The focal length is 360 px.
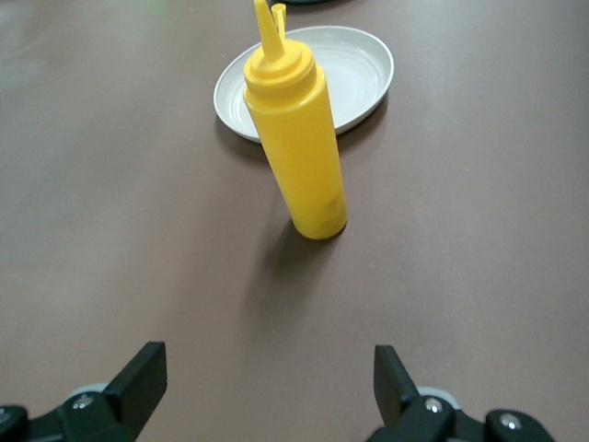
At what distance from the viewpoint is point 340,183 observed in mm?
259

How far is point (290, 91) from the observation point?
182mm

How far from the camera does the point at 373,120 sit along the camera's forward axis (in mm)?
361

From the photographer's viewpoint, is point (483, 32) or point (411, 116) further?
point (483, 32)

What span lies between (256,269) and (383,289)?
101 mm

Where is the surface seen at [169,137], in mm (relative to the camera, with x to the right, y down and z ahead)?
(-147, -98, 411)

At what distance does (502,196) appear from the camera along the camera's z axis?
28.3cm

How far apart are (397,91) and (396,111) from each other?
33mm

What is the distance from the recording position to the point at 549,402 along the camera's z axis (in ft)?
0.664

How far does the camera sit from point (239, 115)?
38.7cm

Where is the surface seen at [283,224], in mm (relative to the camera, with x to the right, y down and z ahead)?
(-11, 2, 310)

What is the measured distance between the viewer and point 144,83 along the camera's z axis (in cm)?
49.3

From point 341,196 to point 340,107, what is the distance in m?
0.142

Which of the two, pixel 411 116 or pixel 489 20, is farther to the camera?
pixel 489 20

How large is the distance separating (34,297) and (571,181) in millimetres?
466

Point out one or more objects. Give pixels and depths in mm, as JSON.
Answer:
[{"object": "cream plate", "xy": [363, 69], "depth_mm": 395}, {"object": "bottle", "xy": [299, 148], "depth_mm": 208}]

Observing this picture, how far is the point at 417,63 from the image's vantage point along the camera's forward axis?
40.0 centimetres

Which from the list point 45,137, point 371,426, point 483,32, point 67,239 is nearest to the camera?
point 371,426
